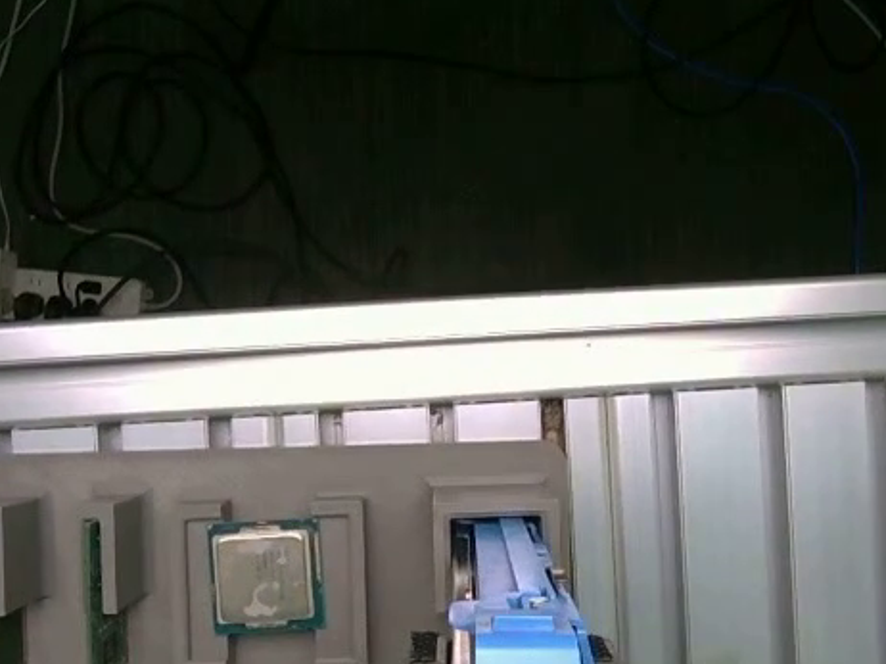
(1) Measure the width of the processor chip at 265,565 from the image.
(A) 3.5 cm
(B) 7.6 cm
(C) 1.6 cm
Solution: A
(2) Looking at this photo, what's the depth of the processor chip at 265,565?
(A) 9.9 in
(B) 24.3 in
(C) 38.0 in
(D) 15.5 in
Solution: A
